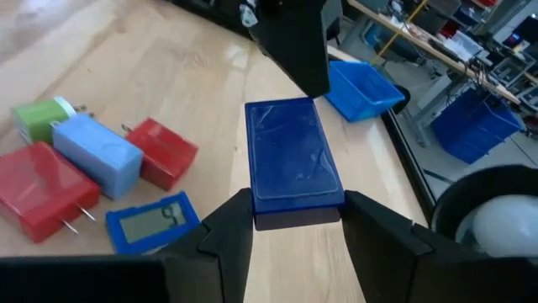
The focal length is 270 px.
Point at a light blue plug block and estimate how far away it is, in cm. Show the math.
Pixel: (97, 151)
Edge pixels: (68, 120), (133, 183)
Size in the image = √((133 − 68)² + (183 − 120)²) = 91 px
Physical size ≈ 6.6 cm
Depth = focal length × physical size / size in the image = 270 × 6.6 / 91 = 19.6 cm
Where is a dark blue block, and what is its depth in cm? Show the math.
Pixel: (298, 192)
Edge pixels: (249, 167), (331, 158)
Size in the image = √((331 − 249)² + (167 − 158)²) = 82 px
Physical size ≈ 3.4 cm
Depth = focal length × physical size / size in the image = 270 × 3.4 / 82 = 11.2 cm
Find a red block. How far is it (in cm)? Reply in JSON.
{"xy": [45, 188], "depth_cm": 17.9}
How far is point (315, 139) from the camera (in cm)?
11.9
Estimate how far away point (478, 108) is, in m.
2.595
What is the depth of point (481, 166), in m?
2.939
